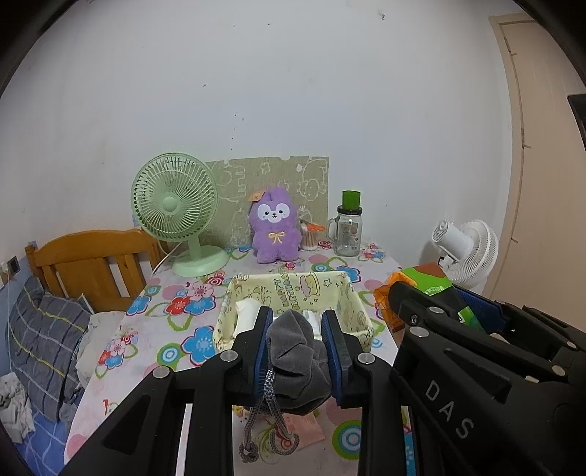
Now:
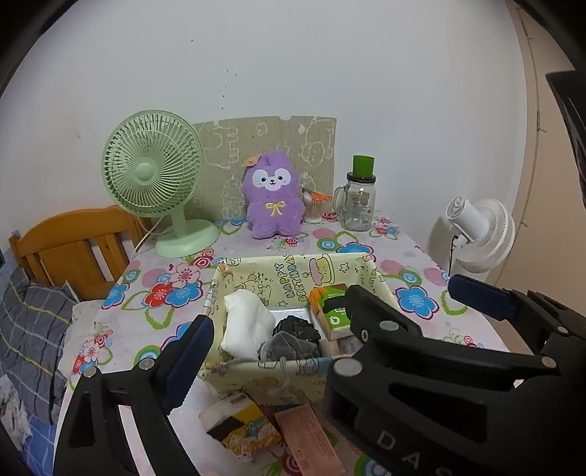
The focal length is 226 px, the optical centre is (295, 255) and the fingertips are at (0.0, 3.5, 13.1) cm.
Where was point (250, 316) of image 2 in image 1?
[255, 316]
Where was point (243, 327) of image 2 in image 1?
[249, 323]
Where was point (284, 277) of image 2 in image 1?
[281, 290]
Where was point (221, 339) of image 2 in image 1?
[232, 332]
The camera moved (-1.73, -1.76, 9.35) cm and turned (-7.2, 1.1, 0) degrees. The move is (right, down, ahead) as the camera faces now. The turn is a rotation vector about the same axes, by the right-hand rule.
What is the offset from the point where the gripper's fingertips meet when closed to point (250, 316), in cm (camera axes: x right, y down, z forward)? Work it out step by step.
Match in image 1: (255, 316)
Lens distortion: small
With the camera's turn undone = (255, 316) rotated by (7.2, -1.1, 0) degrees = (252, 287)
Parallax in y = 287 - 316 = -29 px
Pixels from centre = 287 - 255 = 32 px
Depth = (focal length * move down - pixels from centre * move ahead) / parallax = (226 * (-1.76) - 32 * 9.35) / (-29) = (-397.76 - 299.2) / (-29) = -696.96 / (-29) = 24.0 cm
Right of the camera ~ -4.9 cm
Down from the camera ~ 6.7 cm
From the fingertips = (right, down, depth) - fingertips = (-4.9, 6.7, 24.0) - (0.0, 3.5, 13.1) = (-4.9, 3.2, 10.9) cm
If I closed now, would that point be between the fingertips? no
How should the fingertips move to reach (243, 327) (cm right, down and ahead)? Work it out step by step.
Match in image 1: (249, 323)
Lens distortion: small
With the camera's turn undone = (249, 323) rotated by (7.2, -1.1, 0) degrees = (246, 293)
Parallax in y = 293 - 327 = -34 px
Pixels from centre = 293 - 255 = 38 px
Depth = (focal length * move down - pixels from centre * move ahead) / parallax = (226 * (-1.76) - 38 * 9.35) / (-34) = (-397.76 - 355.3) / (-34) = -753.06 / (-34) = 22.1 cm
Right of the camera ~ -5.4 cm
Down from the camera ~ 7.4 cm
From the fingertips = (right, down, depth) - fingertips = (-5.4, 7.4, 22.1) - (0.0, 3.5, 13.1) = (-5.4, 3.9, 9.0) cm
If I closed now, would that point be between the fingertips? no
